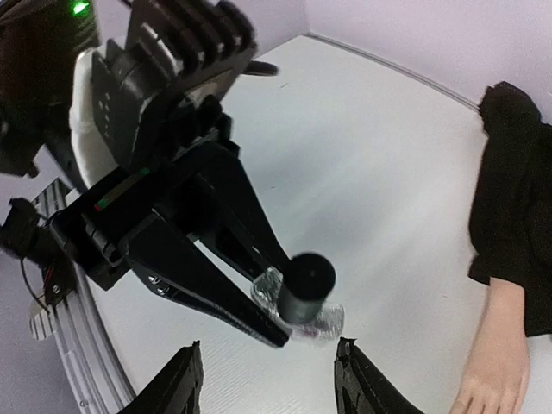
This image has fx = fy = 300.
Input: Which gripper-frame move puts the fingers right at the black cylindrical cap @ (309, 275)? Measure in inches.
Output: Getting the fingertips onto the black cylindrical cap @ (309, 275) requires moving 0.4 inches right, 1.2 inches up and 0.4 inches forward.
Input: is the black sleeve fabric @ (511, 220) left of the jaws
Output: no
Input: How far ahead of the fingertips, in the direction they point, is the black sleeve fabric @ (511, 220)? Measure in inches.
Output: Measured along the approach axis, the fingertips are short of the black sleeve fabric @ (511, 220) by 7.0 inches.
